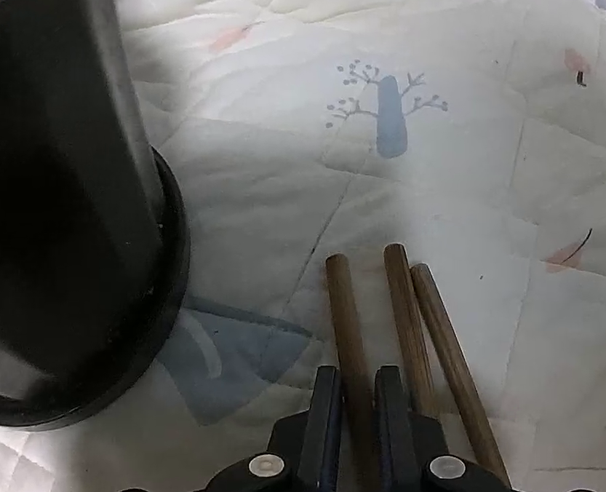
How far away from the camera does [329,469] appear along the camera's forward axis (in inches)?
3.25

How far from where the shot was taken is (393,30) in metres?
0.209

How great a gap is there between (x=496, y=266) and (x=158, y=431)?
0.125 m

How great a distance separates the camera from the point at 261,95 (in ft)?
0.596

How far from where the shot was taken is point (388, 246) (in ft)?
0.490

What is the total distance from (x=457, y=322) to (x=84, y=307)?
111mm

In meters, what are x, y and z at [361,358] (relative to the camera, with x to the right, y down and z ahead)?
(0.017, 0.033, 0.129)

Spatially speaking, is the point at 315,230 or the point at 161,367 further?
the point at 315,230

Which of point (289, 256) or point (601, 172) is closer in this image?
point (289, 256)

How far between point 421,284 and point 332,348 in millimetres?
37

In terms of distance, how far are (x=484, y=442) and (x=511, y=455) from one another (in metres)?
0.013

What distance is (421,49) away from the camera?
0.203 meters

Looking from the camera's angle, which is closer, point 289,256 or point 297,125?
point 289,256

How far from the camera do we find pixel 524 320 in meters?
0.140

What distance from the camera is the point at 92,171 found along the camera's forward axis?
0.264 ft

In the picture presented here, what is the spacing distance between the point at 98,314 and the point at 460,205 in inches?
5.06

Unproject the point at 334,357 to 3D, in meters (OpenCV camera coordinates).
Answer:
(0.009, 0.034, 0.132)

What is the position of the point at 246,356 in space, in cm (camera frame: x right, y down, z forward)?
(-1.7, 3.3, 13.1)

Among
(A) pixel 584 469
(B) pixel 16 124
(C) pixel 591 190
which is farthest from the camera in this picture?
(C) pixel 591 190

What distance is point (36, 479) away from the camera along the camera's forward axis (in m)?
0.106

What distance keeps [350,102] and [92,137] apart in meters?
0.128

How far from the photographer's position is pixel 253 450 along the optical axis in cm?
11.7

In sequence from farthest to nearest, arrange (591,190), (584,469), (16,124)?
(591,190) → (584,469) → (16,124)
